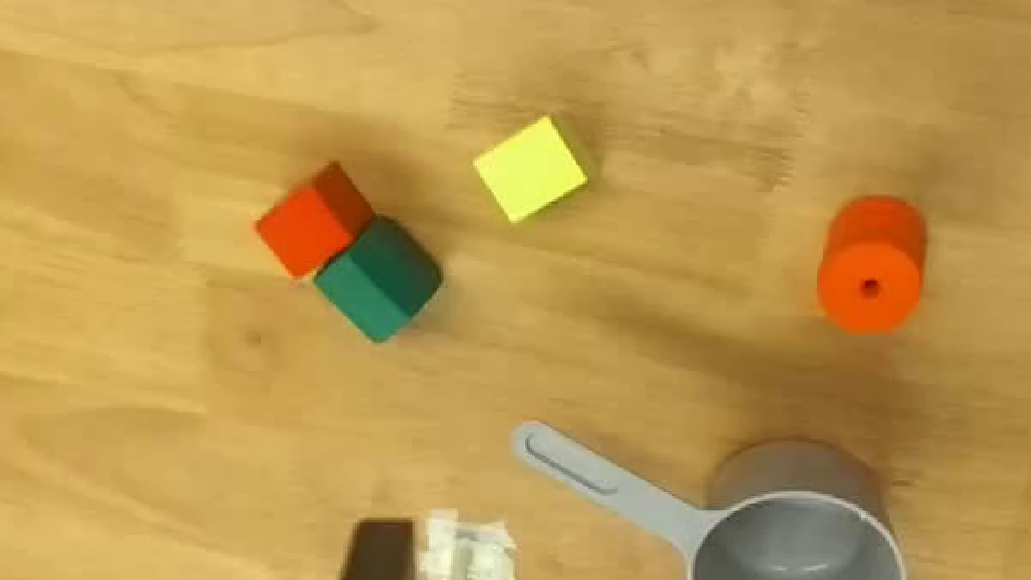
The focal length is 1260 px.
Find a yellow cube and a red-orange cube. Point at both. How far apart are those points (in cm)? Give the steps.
Yellow cube: pixel (532, 169), depth ≈ 47.4 cm
Red-orange cube: pixel (314, 218), depth ≈ 49.1 cm
Offset across the image ≈ 8.6 cm
Depth offset = 49.1 - 47.4 = 1.7 cm
Total distance = √(offset across the image² + depth offset²) = √(8.6² + 1.7²) = 8.8 cm
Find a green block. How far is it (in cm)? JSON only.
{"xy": [379, 280], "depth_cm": 49.8}
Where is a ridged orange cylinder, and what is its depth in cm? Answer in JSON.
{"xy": [872, 265], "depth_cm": 45.2}
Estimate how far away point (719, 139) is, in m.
0.48
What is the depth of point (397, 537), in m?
0.14
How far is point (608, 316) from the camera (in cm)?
52.8
